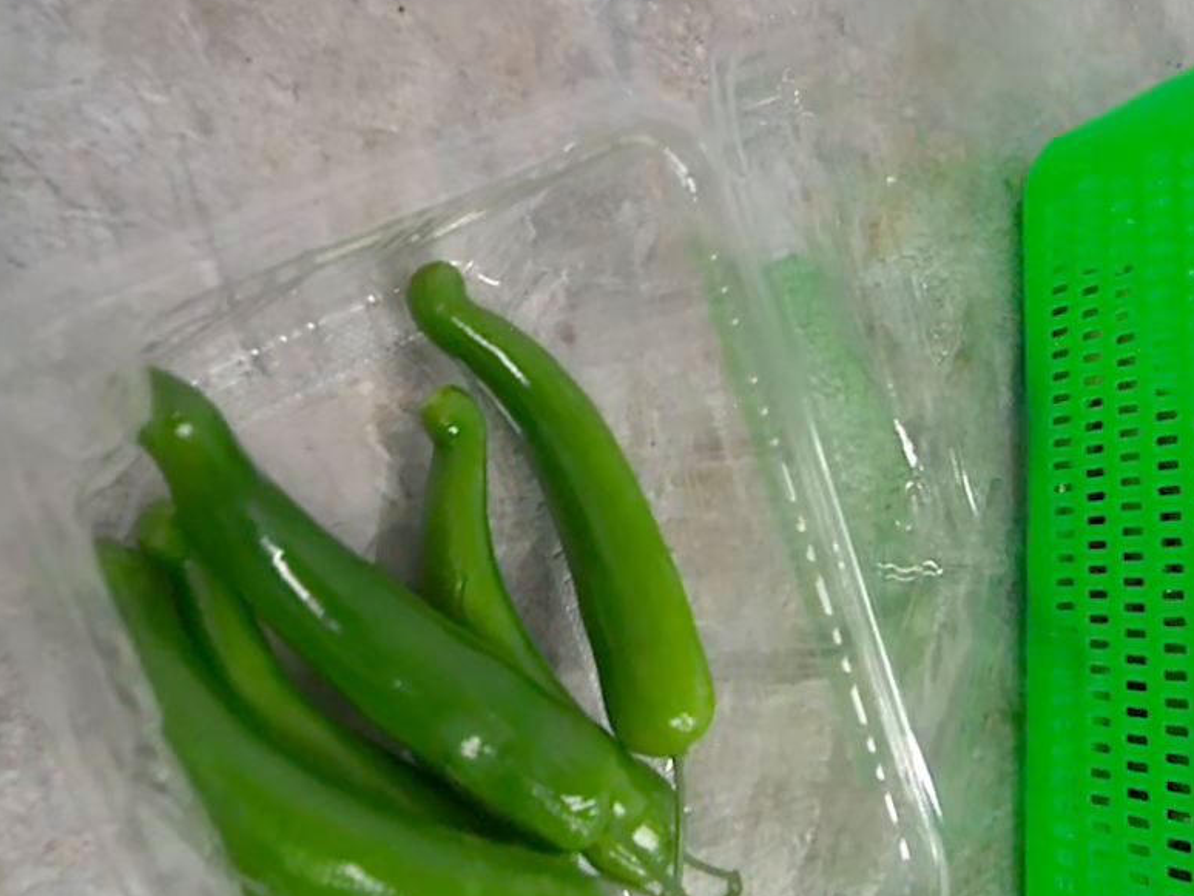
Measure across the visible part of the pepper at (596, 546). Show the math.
Physical span: about 9.0 cm
Endpoints: (481, 307), (692, 744)
Span in the image = sqrt((692 - 481)^2 + (744 - 307)^2) = 485 px
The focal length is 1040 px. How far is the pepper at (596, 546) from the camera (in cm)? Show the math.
Depth = focal length * physical span / span in the image = 1040 * 9.0 / 485 = 19.3 cm
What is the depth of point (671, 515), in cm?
24.9
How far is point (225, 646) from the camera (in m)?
0.155
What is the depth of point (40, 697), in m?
0.153
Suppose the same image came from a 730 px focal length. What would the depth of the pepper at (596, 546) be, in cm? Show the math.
Depth = focal length * physical span / span in the image = 730 * 9.0 / 485 = 13.5 cm
